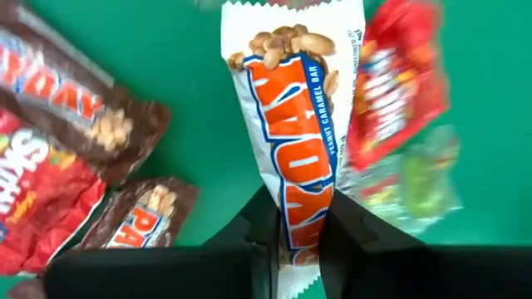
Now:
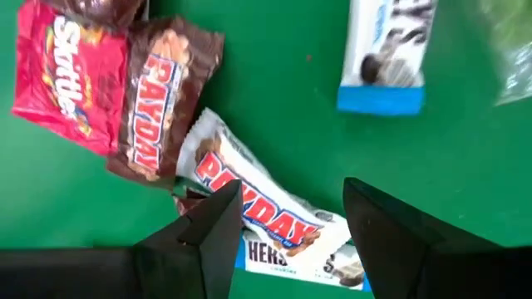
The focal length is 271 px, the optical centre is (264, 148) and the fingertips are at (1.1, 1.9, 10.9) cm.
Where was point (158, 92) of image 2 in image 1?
[136, 240]
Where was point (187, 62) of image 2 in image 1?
[171, 214]
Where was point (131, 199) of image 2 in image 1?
out of view
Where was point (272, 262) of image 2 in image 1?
out of view
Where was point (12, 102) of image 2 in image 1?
out of view
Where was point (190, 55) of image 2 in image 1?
[176, 210]
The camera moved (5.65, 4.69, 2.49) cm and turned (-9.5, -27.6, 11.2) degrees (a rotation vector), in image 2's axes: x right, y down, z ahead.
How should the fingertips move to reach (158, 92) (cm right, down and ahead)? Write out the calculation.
In image 1: (136, 240)
Lens distortion: small
Corrected for the turn = (136, 240) rotated by (9.5, 27.6, -11.2) degrees = (290, 194)
Shift in x = 290 - 158 = 132 px
Pixels from centre = 290 - 264 = 26 px
Depth = (focal length · move right - pixels from centre · move ahead) / shift = (271 · 5.65 - 26 · 2.49) / 132 = (1531.15 - 64.74) / 132 = 1466.41 / 132 = 11.1 cm
Right of the camera = (x - centre x) · depth / focal length = (158 - 264) · 11.1 / 271 = -4.3 cm
Down from the camera = (y - centre y) · depth / focal length = (92 - 148) · 11.1 / 271 = -2.3 cm
From the fingertips = (right, down, depth) - fingertips = (-4.3, -2.3, 11.1) - (1.1, 1.9, 10.9) = (-5.4, -4.2, 0.2) cm
Would closing now pinch that exact spot? no
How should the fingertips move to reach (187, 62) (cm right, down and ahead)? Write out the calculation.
In image 1: (171, 214)
Lens distortion: small
Corrected for the turn = (171, 214) rotated by (9.5, 27.6, -11.2) degrees = (315, 169)
Shift in x = 315 - 187 = 128 px
Pixels from centre = 315 - 264 = 51 px
Depth = (focal length · move right - pixels from centre · move ahead) / shift = (271 · 5.65 - 51 · 2.49) / 128 = (1531.15 - 126.99) / 128 = 1404.16 / 128 = 11.0 cm
Right of the camera = (x - centre x) · depth / focal length = (187 - 264) · 11.0 / 271 = -3.1 cm
Down from the camera = (y - centre y) · depth / focal length = (62 - 148) · 11.0 / 271 = -3.5 cm
From the fingertips = (right, down, depth) - fingertips = (-3.1, -3.5, 11.0) - (1.1, 1.9, 10.9) = (-4.2, -5.4, 0.1) cm
Would closing now pinch that exact spot? no
